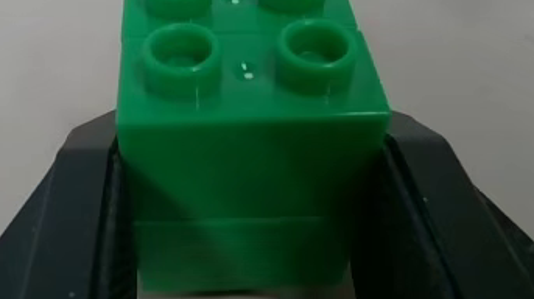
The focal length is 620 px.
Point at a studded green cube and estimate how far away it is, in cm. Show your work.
Location: (254, 106)
Endpoints: (119, 128), (388, 114)
Apparent size = sqrt((388 - 119)^2 + (128 - 114)^2) = 269 px
Real size: about 3.1 cm
Distance = focal length * real size / apparent size = 620 * 3.1 / 269 = 7.1 cm
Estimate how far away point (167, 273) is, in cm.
9.3
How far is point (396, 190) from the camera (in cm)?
7.1
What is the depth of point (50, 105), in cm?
12.8
